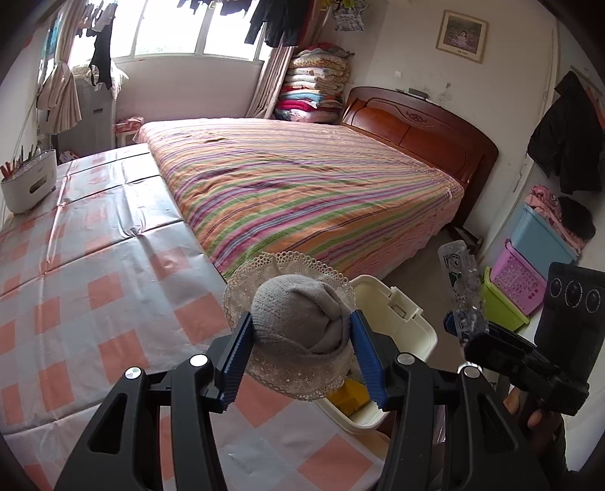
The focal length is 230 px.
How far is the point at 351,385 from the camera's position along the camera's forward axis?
11.99 inches

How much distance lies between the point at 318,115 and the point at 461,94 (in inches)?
61.24

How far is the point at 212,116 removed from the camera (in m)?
2.224

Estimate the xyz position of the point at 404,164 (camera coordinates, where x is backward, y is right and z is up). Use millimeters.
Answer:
(-1419, 709, 641)

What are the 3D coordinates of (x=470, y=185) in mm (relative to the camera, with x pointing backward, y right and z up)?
(-1569, 1471, 622)

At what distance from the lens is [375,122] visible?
1.997 meters

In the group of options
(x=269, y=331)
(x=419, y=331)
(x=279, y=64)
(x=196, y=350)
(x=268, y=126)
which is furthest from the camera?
(x=279, y=64)

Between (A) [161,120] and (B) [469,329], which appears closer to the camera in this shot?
(B) [469,329]

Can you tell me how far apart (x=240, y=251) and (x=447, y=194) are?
4.458 ft

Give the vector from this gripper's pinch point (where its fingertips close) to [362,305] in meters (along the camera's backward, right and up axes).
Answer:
(-0.257, 0.105, -0.051)

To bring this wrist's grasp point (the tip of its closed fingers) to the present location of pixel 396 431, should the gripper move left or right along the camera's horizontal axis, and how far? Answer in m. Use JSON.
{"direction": "right", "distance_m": 0.026}

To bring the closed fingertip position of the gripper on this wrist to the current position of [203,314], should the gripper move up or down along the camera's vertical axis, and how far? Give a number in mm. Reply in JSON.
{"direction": "down", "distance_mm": 35}

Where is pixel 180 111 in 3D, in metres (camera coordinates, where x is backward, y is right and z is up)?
(-1.930, -1.347, 1.593)

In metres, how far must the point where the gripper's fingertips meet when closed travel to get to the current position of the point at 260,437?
0.142

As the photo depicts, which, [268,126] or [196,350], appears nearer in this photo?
[196,350]

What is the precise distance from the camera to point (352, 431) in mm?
179

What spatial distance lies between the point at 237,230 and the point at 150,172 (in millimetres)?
369

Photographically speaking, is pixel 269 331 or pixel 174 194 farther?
pixel 174 194

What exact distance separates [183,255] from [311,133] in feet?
4.394

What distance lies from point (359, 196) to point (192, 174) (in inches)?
18.41

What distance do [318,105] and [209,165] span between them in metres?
2.096

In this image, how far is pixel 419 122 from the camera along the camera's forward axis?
1.727 m

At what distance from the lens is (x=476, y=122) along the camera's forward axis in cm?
137.0

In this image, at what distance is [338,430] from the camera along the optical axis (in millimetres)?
181

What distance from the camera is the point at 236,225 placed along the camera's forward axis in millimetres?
408

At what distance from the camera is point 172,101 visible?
5.848 feet

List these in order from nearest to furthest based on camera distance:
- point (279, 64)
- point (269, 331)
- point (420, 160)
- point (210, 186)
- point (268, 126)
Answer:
point (269, 331) → point (210, 186) → point (268, 126) → point (420, 160) → point (279, 64)
